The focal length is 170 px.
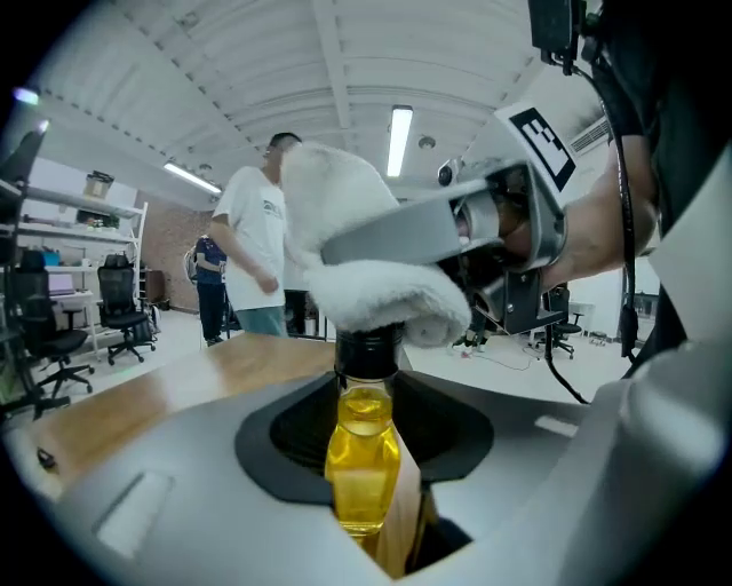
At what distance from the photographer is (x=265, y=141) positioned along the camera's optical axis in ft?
5.75

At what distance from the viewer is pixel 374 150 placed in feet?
7.34

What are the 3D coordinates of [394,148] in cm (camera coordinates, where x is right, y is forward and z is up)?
(32.4, 165.4, 163.7)

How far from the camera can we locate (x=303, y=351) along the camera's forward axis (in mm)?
471

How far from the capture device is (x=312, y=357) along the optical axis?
0.44m

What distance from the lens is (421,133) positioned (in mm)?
1785

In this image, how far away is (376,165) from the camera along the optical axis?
2.61 m

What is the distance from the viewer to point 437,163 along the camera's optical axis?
93.75 inches

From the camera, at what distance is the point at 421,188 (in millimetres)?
2919

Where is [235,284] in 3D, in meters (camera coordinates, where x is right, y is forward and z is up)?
(-0.639, 0.726, 0.026)

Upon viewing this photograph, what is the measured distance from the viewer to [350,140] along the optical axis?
6.599 feet
